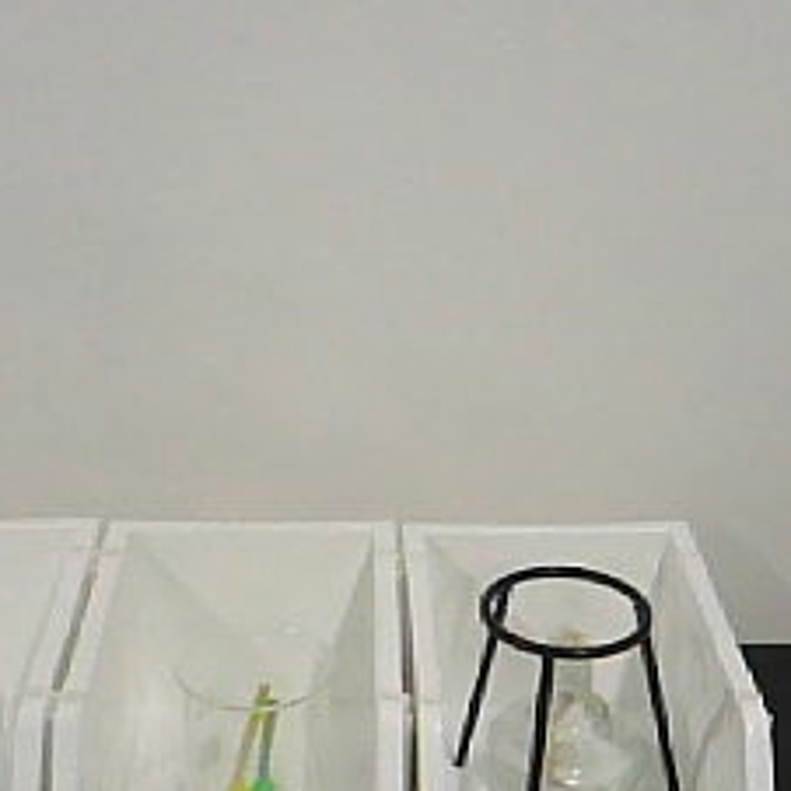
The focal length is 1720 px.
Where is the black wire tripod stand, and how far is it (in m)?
(495, 628), 0.933 m
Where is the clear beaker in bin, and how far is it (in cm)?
(246, 782), 85.9 cm
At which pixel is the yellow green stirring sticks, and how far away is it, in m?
(253, 782), 0.858 m
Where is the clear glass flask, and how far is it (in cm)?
(582, 736), 85.0 cm
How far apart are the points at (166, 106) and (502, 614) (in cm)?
32.2
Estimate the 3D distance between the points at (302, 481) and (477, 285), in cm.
15.0
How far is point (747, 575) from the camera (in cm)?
99.9
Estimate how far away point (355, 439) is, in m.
0.97
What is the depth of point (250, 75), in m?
0.89
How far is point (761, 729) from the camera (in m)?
0.76
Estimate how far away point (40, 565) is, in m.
0.92
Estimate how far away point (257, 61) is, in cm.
88.5
